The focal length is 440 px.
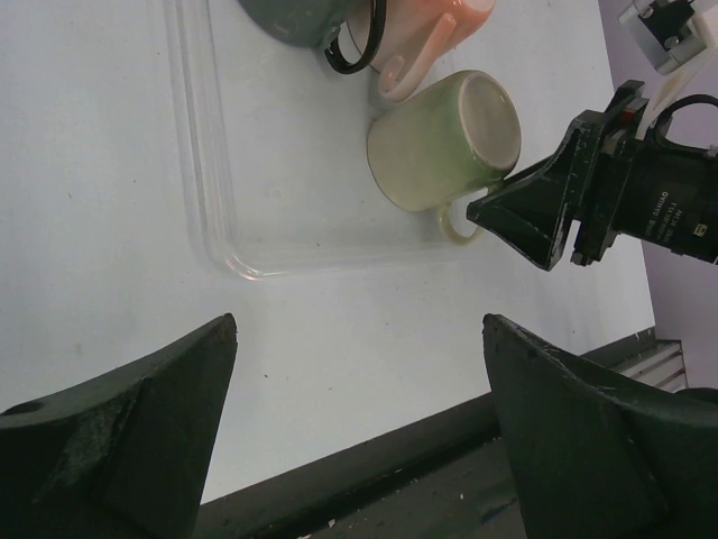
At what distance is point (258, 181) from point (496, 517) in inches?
13.82

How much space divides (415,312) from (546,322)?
203mm

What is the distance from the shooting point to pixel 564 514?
0.292 ft

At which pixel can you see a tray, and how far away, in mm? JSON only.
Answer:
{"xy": [208, 168], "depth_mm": 269}

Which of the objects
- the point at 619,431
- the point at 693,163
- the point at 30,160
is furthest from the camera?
the point at 693,163

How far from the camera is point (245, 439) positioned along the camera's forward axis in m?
0.261

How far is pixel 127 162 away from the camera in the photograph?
0.241m

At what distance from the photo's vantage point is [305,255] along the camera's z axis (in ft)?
0.996

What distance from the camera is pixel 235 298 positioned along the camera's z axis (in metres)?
0.269

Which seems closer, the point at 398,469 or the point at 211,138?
the point at 211,138

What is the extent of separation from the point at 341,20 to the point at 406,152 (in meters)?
0.103

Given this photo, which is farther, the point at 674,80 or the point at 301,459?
the point at 301,459

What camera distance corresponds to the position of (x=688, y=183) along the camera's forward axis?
24.6 cm

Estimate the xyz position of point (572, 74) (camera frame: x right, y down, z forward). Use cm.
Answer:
(29.4, -27.8, 60.8)

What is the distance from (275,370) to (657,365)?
63.1cm

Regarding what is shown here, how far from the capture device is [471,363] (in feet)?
1.299

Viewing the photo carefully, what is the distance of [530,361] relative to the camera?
0.107m

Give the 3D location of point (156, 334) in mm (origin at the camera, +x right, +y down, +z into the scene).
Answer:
(-113, 33, 238)
